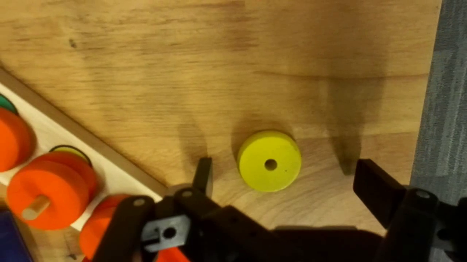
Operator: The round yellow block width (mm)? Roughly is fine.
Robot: 36 mm or so.
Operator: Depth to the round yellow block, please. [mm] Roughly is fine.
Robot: Its depth is about 153 mm.
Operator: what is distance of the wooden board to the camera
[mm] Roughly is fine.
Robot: The wooden board sits about 144 mm away.
